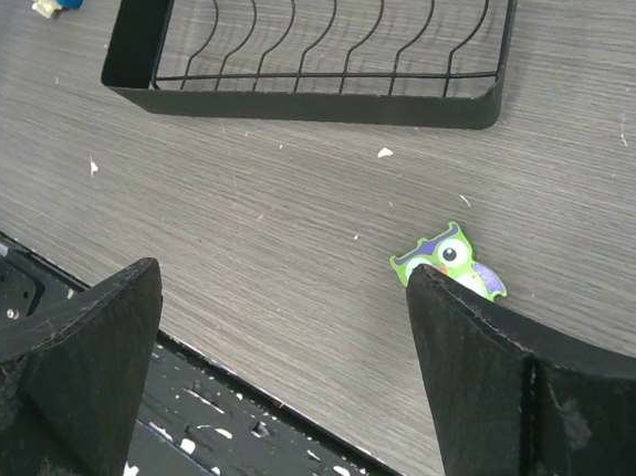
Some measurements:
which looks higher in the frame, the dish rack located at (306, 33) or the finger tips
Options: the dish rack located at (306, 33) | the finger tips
the dish rack located at (306, 33)

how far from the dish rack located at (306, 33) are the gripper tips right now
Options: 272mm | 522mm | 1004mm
272mm

